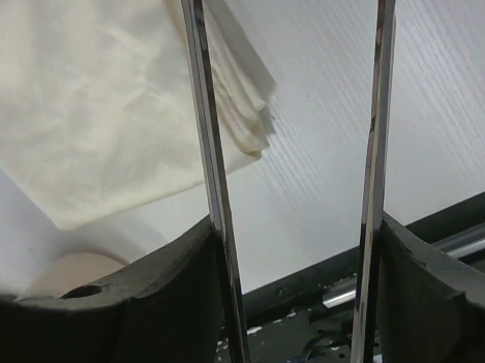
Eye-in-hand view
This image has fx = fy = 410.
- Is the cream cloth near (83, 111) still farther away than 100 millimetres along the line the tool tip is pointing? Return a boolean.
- True
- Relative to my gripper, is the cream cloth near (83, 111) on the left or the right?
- Left, no doubt.
